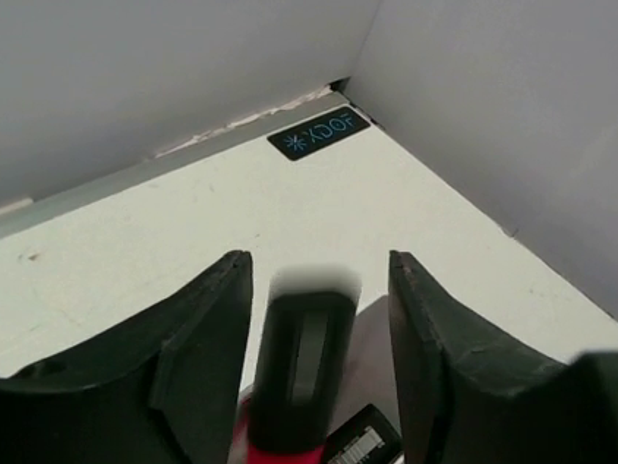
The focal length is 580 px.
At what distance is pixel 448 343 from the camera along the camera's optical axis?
8.5cm

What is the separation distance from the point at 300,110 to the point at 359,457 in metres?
0.375

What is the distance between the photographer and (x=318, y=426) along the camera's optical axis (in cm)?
16.3

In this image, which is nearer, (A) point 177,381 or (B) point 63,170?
(A) point 177,381

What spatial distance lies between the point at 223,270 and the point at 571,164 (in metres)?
0.431

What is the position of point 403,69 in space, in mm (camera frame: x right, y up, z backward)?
(94, 161, -556)

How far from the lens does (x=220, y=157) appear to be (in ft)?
1.489

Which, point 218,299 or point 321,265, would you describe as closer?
point 218,299

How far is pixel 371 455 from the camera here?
0.221m

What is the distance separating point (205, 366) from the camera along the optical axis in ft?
0.291

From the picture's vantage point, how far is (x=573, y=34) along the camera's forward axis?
1.419ft

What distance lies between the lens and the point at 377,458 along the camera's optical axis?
0.220 meters

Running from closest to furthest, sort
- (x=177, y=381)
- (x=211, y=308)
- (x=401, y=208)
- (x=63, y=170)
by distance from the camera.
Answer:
1. (x=177, y=381)
2. (x=211, y=308)
3. (x=63, y=170)
4. (x=401, y=208)

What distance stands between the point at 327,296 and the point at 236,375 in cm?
4.5

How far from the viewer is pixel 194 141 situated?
0.486 metres

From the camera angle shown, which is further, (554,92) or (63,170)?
(554,92)

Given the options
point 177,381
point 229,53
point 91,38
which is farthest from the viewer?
point 229,53

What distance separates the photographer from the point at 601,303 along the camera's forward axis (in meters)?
0.506

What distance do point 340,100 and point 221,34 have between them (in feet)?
0.589

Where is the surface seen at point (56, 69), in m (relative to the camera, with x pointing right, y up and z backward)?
(-0.149, 0.096, -0.340)

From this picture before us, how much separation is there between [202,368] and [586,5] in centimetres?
44.5

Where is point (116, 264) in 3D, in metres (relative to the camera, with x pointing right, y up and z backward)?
(-0.119, -0.020, -0.365)

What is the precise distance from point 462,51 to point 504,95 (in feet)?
0.183
